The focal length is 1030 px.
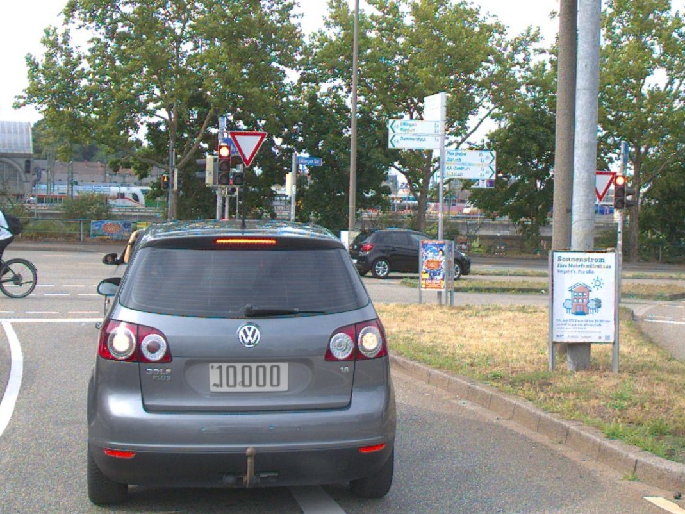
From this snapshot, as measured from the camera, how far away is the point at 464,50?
148 feet

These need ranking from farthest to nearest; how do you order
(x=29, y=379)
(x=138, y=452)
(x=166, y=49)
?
1. (x=166, y=49)
2. (x=29, y=379)
3. (x=138, y=452)

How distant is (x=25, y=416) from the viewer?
831cm

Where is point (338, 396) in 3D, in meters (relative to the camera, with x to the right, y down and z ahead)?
(-0.02, 0.70, 5.45)

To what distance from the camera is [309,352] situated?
5.39 m

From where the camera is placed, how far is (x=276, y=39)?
4210 centimetres

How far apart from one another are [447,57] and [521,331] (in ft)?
106

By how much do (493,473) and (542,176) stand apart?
44.8 meters

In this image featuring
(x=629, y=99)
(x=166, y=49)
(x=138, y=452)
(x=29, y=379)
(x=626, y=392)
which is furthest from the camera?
(x=629, y=99)

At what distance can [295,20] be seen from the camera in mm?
42945

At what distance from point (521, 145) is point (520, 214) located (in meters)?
4.02

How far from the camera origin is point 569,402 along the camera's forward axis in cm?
836

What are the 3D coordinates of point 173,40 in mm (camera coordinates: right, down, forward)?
(-7182, -8805, 43800)

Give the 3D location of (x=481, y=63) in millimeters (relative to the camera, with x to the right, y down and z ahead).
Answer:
(6063, -8037, 45140)

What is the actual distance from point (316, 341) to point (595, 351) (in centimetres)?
764

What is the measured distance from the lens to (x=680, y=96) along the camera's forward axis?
49870 mm

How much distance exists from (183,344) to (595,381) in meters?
5.30

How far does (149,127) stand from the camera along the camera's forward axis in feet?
150

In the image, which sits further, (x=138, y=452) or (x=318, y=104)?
(x=318, y=104)

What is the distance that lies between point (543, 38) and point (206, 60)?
56.3 ft

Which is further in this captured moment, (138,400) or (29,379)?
(29,379)

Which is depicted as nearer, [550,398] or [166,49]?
[550,398]

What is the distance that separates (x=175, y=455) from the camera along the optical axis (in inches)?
207
